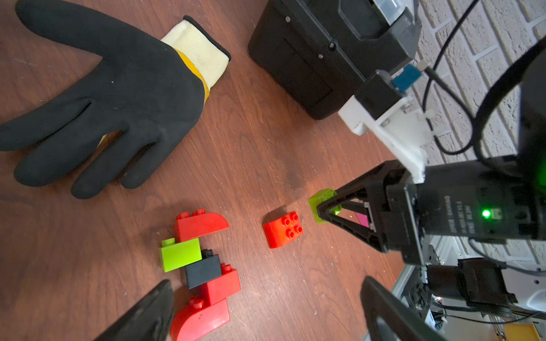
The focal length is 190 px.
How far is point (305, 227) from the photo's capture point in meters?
0.299

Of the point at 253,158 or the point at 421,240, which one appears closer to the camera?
the point at 421,240

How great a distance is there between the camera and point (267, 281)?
0.243 m

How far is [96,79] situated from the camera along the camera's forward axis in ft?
0.595

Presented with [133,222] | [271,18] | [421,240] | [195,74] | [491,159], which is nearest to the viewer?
[491,159]

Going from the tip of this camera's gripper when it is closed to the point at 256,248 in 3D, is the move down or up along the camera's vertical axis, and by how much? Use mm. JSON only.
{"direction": "down", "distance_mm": 38}

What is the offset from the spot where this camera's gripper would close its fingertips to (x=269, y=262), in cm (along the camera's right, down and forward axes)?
(0.1, 5.7, 15.6)

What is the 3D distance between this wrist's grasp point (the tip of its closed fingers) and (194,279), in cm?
10.7

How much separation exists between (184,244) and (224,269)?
0.048 meters

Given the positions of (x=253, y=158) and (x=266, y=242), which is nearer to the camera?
(x=266, y=242)

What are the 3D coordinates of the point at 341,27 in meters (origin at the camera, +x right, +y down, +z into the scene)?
(0.094, -0.178, 0.246)

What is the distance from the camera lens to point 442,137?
0.607m

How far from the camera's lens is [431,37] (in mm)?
557

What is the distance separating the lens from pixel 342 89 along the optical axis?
12.04 inches

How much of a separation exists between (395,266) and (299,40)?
0.443 m

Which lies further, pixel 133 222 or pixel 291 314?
pixel 291 314

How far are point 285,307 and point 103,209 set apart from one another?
229mm

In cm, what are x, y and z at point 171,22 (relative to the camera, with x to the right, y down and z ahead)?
(-13.1, -19.4, 25.8)

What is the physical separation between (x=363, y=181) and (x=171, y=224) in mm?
200

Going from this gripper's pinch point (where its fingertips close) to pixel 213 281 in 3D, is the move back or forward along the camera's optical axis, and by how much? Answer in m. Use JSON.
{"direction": "forward", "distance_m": 0.084}

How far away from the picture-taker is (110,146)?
0.173 meters

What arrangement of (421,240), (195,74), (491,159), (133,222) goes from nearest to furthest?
(491,159)
(421,240)
(133,222)
(195,74)

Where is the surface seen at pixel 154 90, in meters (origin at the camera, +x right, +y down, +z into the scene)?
(-0.127, -0.089, 0.213)

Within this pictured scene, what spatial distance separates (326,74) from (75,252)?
35.1 cm

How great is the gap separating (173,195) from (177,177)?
0.020 metres

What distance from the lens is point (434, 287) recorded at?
0.411 meters

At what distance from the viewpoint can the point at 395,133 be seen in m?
0.171
